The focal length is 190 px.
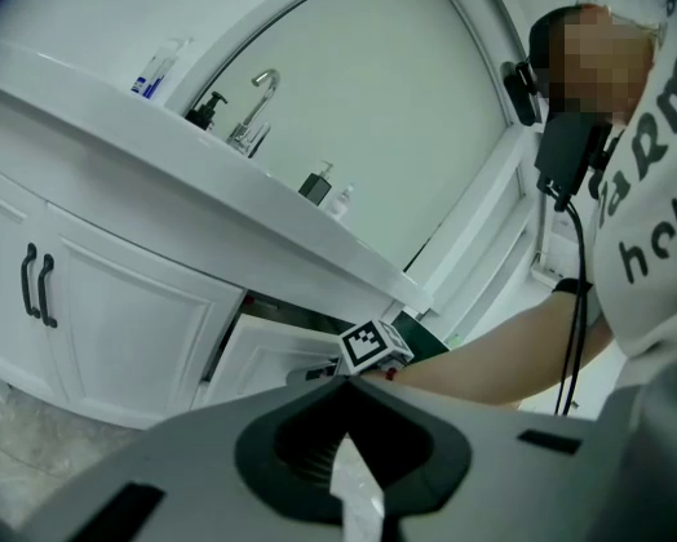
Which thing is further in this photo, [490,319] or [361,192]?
[490,319]

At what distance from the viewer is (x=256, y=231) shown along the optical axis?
0.735 feet

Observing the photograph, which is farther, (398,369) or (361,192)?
(361,192)

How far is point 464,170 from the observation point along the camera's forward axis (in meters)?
1.218

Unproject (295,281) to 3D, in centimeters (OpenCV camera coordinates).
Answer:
(-6.4, 1.6, 28.3)

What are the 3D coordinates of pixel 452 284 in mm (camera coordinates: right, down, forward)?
(1208, 135, 1869)

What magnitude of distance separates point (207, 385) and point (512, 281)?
3.517 metres

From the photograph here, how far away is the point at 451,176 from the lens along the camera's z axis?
1.193m

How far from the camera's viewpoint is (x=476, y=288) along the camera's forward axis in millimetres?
1857

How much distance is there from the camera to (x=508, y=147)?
113.7 cm

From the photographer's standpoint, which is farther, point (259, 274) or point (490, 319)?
point (490, 319)

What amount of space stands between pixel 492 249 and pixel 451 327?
1.011 metres

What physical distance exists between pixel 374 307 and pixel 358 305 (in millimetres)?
46

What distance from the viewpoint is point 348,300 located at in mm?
349

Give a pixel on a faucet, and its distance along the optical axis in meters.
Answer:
(242, 133), 0.446 meters

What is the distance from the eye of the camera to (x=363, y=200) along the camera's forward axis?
1.025 m

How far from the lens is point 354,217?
3.465ft

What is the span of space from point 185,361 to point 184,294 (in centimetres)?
13.1
